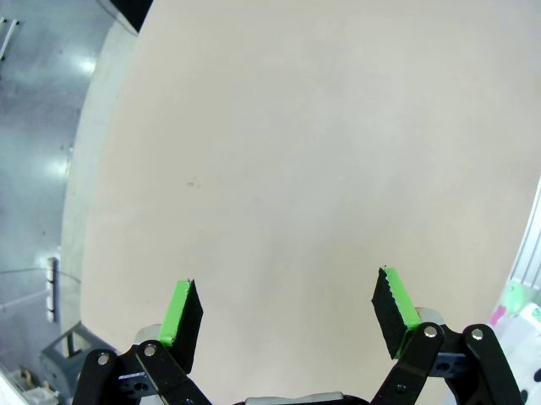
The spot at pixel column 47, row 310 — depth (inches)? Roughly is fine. 69
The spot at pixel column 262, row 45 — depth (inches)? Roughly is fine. 14
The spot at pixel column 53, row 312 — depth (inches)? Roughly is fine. 68
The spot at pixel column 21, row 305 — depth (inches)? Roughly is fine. 74
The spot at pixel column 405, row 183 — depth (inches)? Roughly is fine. 13
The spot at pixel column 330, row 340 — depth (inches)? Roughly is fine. 14
